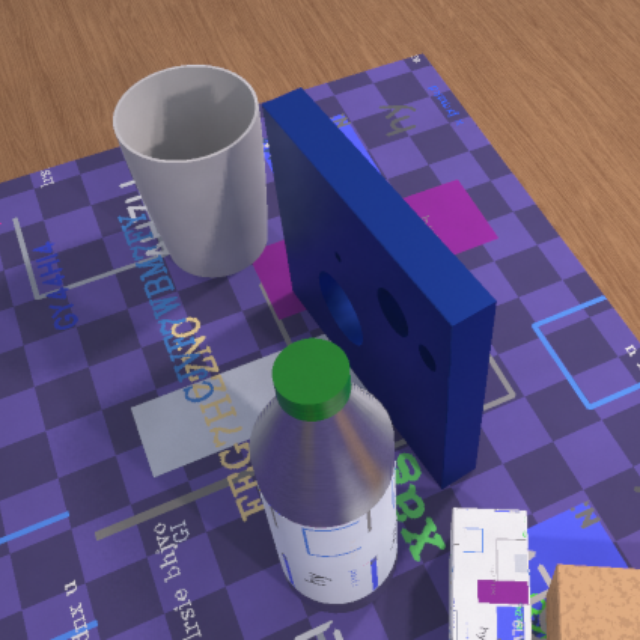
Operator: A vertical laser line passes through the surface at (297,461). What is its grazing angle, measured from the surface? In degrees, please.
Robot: 26 degrees.
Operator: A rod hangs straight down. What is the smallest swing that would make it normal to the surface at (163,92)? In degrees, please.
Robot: 88 degrees.
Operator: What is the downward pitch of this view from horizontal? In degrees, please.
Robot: 55 degrees.
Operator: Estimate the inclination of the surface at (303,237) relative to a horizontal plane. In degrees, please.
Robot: 90 degrees.
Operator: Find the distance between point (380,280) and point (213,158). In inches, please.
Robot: 5.6 in.
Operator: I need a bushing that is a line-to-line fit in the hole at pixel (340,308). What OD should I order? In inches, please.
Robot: 1.9 in.
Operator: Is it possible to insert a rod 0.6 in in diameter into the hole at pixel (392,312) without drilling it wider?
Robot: Yes.
